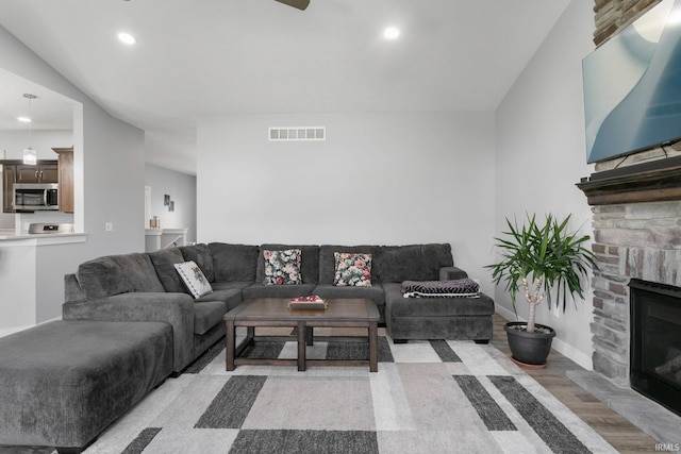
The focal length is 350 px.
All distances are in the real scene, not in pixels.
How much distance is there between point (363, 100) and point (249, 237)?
7.91 feet

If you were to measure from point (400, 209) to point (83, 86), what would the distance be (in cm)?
442

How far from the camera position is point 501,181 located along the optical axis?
4496mm

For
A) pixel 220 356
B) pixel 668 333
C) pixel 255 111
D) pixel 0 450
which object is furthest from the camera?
pixel 255 111

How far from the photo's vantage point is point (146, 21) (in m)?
3.33

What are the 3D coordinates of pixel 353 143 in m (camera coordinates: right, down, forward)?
(0.18, -1.16, 4.78)

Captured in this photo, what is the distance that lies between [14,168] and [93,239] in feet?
8.34

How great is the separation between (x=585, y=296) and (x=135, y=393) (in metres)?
3.29

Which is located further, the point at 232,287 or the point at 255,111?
the point at 255,111

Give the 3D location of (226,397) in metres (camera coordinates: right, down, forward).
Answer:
(-0.75, 1.11, 2.25)

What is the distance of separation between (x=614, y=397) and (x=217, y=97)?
4.87 metres

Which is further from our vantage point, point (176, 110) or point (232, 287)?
point (176, 110)

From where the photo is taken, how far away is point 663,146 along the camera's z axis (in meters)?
1.95

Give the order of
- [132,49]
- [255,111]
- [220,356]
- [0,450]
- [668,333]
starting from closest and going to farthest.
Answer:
1. [0,450]
2. [668,333]
3. [220,356]
4. [132,49]
5. [255,111]

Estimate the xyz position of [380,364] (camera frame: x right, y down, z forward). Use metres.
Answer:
(0.32, 1.11, 2.79)

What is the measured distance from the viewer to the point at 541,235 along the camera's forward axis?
111 inches

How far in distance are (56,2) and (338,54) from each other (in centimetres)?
269

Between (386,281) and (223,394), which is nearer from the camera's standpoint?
(223,394)

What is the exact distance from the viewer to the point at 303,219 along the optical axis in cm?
482

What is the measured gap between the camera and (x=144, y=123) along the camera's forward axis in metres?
5.53

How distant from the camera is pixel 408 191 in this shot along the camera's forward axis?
4.75 m

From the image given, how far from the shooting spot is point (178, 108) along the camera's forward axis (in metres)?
4.77

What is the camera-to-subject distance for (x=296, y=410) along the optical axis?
2.09 meters
